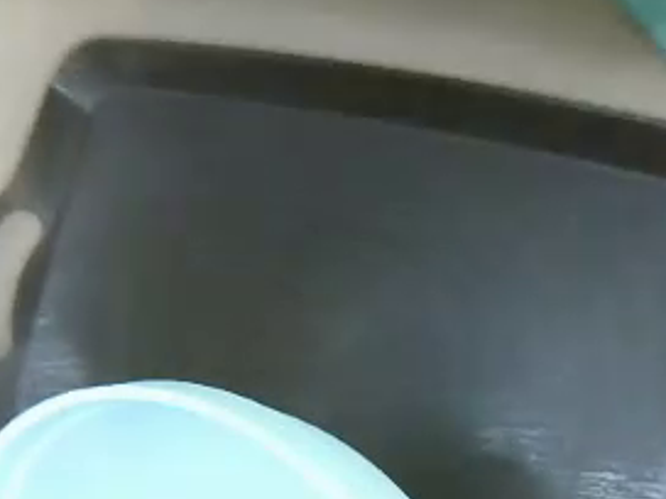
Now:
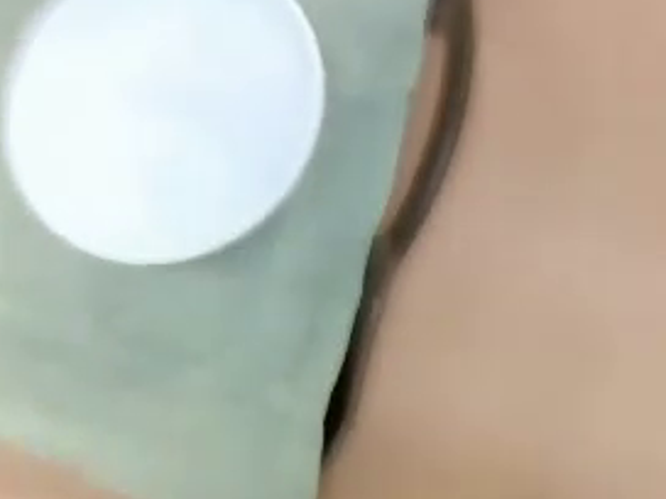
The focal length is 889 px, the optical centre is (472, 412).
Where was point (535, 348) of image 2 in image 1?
out of view
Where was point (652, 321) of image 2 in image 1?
out of view
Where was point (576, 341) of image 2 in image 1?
out of view
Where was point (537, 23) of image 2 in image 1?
out of view
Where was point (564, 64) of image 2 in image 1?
out of view
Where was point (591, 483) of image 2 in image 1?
out of view
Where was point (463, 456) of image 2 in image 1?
out of view
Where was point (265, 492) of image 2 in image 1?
out of view
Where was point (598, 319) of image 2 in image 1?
out of view
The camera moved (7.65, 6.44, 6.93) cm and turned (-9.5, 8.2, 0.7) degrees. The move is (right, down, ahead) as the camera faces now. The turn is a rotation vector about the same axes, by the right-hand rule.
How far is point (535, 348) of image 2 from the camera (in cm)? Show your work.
In image 1: out of view, so can't triangulate
Depth by eye: about 34.5 cm
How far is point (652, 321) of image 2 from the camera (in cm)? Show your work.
In image 1: out of view, so can't triangulate
Depth by eye: about 34.5 cm
